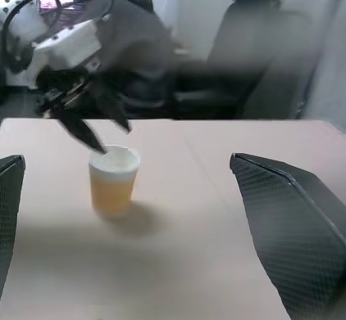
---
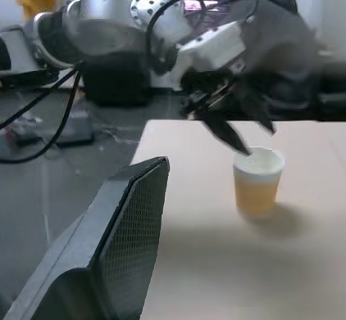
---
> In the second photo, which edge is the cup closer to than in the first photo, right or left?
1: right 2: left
1
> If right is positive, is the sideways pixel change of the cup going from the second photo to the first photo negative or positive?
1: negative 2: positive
1
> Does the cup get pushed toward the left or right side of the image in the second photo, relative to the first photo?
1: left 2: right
2
